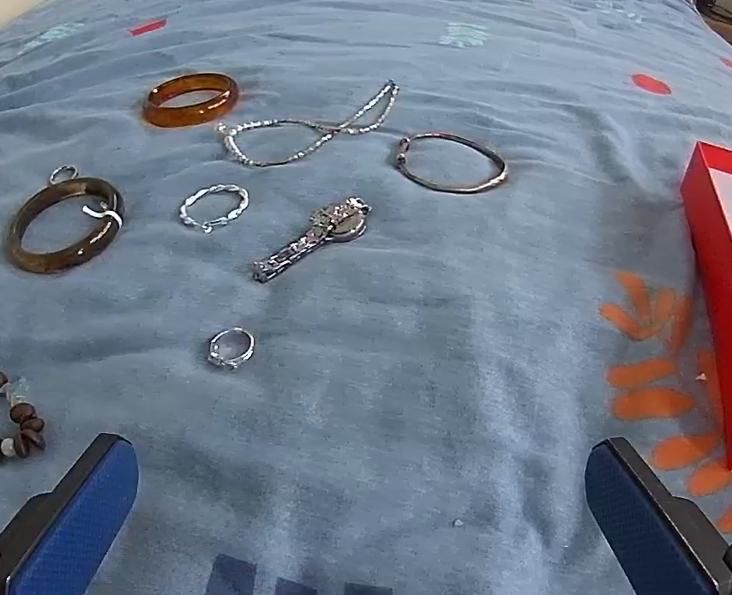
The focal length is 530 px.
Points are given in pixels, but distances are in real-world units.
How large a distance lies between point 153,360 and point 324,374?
0.244 feet

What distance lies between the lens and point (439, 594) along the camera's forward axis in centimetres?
15.0

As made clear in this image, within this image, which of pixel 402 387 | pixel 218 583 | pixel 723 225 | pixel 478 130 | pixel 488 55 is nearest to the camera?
pixel 218 583

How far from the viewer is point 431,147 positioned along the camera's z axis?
0.324m

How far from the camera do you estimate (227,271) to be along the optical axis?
0.815 feet

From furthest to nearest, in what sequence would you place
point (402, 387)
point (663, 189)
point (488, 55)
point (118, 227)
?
point (488, 55) > point (663, 189) > point (118, 227) > point (402, 387)

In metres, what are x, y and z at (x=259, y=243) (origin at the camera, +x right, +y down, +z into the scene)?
(-0.054, -0.027, 0.262)

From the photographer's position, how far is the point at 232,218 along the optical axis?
0.900ft

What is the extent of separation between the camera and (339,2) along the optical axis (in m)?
0.571

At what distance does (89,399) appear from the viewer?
19.7cm

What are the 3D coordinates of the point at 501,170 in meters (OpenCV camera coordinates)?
(0.083, -0.077, 0.308)

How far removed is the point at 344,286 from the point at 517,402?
0.301ft

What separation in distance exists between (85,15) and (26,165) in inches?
18.04

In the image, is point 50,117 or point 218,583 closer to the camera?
point 218,583

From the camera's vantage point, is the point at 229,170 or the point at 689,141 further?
the point at 689,141

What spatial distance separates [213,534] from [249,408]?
5.1 cm

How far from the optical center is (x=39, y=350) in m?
0.216

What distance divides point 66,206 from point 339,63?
251mm

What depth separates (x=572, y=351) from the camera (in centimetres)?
21.0

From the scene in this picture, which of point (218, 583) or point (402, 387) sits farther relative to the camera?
point (402, 387)

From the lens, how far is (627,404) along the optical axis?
194 millimetres

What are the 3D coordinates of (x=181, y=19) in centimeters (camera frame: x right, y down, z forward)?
(-21.6, -32.4, 52.9)

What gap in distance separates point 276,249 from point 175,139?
14.0cm
